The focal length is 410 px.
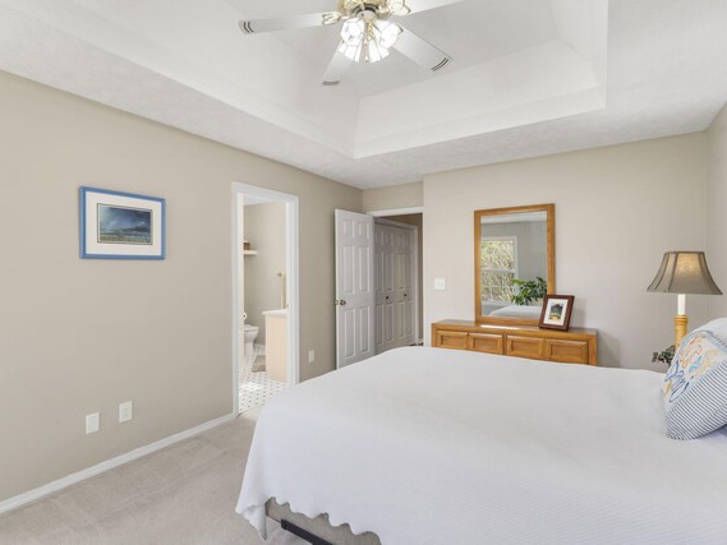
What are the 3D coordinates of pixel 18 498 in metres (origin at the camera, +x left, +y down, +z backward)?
(1.91, 1.25, -2.20)

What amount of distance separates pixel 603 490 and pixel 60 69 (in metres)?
3.02

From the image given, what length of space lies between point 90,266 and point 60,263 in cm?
17

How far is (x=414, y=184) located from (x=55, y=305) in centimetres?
377

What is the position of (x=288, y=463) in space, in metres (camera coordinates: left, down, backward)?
(0.32, 0.81, -1.70)

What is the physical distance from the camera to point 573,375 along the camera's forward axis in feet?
7.09

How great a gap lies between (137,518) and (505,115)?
11.5 feet

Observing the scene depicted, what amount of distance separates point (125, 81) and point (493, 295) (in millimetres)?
3483

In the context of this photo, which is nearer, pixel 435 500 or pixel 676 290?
pixel 435 500

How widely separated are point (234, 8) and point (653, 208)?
11.4ft

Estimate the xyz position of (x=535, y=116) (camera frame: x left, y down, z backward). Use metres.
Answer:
(-1.25, -1.14, -3.00)

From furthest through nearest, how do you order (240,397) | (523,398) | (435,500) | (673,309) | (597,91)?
(240,397) > (673,309) > (597,91) > (523,398) > (435,500)

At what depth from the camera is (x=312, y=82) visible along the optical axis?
3.13 m

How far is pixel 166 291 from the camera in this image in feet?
9.85

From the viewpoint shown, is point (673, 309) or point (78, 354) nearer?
point (78, 354)

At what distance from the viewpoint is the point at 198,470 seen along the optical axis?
2600 mm

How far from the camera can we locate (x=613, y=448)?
1.31 meters

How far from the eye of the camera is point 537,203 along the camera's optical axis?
12.8ft

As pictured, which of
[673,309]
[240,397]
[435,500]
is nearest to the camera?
[435,500]

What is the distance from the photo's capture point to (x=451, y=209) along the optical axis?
4375mm

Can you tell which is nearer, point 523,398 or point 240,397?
point 523,398

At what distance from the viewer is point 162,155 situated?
2.96 meters

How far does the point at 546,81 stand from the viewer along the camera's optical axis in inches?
114
